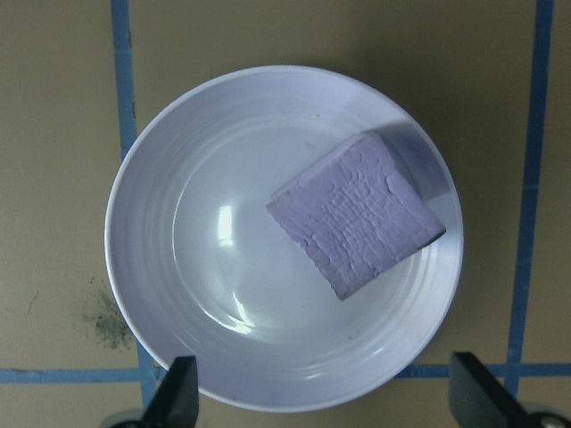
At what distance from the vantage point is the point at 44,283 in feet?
0.843

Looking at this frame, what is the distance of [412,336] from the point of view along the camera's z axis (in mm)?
241

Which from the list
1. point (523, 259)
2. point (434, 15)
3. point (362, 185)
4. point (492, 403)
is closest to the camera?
point (492, 403)

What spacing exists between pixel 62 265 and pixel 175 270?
0.073 metres

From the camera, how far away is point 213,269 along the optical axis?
0.825 feet

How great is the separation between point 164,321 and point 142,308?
16mm

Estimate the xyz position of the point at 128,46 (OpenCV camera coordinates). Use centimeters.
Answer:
(-9.2, -9.4, 23.4)

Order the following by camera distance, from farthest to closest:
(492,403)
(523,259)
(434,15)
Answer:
(523,259)
(434,15)
(492,403)

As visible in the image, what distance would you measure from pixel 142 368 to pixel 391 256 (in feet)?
0.594

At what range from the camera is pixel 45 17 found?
231mm

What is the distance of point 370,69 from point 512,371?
8.37 inches

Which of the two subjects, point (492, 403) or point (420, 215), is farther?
point (420, 215)

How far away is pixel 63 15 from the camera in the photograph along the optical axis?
0.231 m

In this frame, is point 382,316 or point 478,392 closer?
point 478,392

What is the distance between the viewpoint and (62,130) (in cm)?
24.1

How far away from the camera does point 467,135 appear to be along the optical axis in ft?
0.795

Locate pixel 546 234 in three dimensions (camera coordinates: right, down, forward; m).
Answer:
(0.157, 0.014, 0.252)

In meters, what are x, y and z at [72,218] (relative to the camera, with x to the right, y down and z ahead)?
(-0.132, 0.004, 0.250)

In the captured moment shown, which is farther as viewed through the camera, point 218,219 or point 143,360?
point 143,360

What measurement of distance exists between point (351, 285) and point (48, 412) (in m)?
0.228

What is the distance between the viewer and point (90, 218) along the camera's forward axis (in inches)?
9.85

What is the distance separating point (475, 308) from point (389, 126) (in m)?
0.130

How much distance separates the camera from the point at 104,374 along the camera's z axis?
0.268m
